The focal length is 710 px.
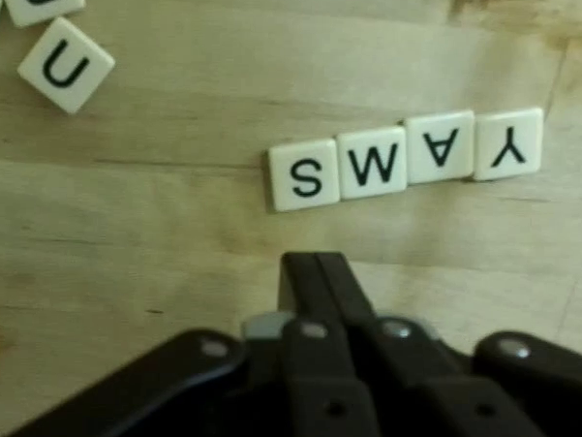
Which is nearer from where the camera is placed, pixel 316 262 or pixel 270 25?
pixel 316 262

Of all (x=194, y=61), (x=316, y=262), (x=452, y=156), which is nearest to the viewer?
(x=316, y=262)

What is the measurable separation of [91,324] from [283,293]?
0.082 metres

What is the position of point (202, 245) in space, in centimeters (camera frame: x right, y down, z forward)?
(-2.6, 0.8, 20.7)

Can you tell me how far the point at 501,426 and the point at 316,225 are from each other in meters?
0.118

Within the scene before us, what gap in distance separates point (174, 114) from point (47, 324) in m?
0.076

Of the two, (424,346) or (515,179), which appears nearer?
(424,346)

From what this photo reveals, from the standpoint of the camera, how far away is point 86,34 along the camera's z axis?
0.585 ft

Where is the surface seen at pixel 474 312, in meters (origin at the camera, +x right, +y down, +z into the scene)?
(0.056, 0.029, 0.233)

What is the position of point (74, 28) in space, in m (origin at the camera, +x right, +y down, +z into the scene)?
(-0.055, -0.048, 0.174)

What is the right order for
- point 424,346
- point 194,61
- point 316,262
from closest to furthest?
point 424,346
point 316,262
point 194,61

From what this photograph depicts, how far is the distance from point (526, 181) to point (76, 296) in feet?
0.444

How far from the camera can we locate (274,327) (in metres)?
0.139

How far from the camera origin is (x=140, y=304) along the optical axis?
21.1 cm

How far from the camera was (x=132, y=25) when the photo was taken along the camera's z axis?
18.0cm

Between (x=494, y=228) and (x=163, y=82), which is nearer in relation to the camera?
(x=163, y=82)

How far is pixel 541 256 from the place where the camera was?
0.229 metres

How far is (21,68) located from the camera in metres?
0.174

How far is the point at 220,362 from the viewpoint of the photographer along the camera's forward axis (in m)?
0.115

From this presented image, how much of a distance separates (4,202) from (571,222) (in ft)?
0.545

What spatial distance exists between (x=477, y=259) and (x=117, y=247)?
4.26 inches

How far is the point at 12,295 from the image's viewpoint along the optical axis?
0.202 m

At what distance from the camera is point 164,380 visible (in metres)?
0.108
